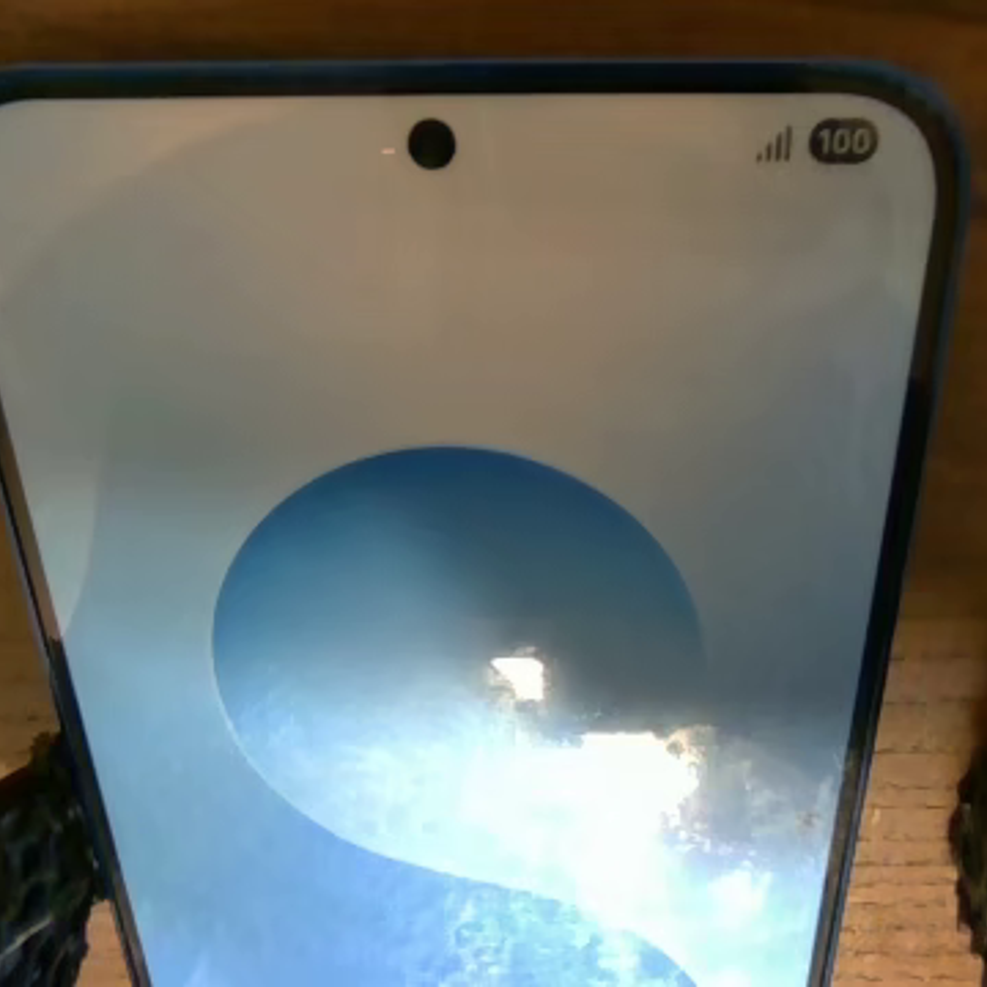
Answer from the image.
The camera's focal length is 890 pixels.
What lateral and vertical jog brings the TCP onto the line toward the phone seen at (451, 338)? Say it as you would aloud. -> left six millimetres, up fifty-two millimetres
